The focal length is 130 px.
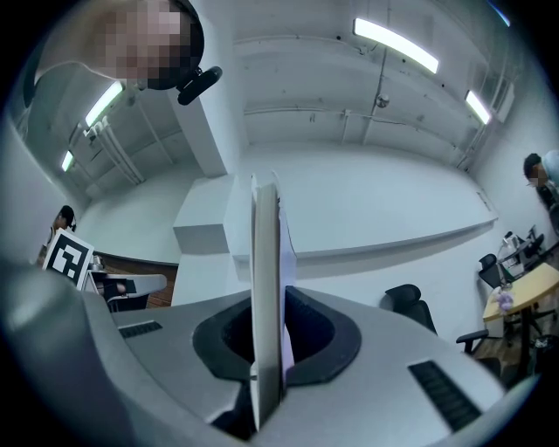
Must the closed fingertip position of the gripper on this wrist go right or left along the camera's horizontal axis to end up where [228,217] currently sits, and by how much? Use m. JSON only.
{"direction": "left", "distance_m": 0.350}

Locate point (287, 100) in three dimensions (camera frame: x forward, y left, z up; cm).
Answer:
(144.2, -10.0, 168.7)

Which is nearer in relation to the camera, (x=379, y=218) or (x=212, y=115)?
(x=212, y=115)

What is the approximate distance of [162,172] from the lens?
1740mm

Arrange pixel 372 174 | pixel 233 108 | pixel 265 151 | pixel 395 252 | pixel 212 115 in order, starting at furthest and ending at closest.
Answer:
pixel 265 151 > pixel 372 174 > pixel 233 108 > pixel 395 252 > pixel 212 115

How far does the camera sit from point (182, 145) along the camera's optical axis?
1.634 metres

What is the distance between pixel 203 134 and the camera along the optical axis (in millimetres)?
768

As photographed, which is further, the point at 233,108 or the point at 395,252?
the point at 233,108

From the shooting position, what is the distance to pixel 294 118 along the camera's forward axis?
1491 mm

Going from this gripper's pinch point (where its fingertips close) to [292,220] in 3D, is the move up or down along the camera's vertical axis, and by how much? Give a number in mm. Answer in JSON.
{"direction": "up", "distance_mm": 68}

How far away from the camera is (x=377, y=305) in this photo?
734 mm

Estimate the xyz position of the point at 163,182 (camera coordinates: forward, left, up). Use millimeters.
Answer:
(1542, 1738, 590)

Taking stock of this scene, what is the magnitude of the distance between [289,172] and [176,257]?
4.322 feet

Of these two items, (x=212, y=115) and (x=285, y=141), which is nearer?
(x=212, y=115)

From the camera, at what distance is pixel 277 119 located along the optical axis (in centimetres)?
150.2

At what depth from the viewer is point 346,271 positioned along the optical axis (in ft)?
2.937

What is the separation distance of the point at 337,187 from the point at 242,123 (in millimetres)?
1426

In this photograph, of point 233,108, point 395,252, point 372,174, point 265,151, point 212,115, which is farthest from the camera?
point 265,151

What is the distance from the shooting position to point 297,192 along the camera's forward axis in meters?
1.154

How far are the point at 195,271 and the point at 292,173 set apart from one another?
1224 mm

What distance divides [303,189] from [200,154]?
3.050 ft

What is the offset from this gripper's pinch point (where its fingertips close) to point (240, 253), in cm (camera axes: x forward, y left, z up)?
(75.4, 26.3, -15.9)

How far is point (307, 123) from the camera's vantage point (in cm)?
154.6

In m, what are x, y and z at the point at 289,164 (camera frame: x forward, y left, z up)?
(1.413, -0.101, 0.653)

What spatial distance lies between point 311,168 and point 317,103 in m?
1.117

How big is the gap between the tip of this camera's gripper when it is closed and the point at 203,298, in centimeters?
84.8

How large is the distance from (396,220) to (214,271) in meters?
1.485
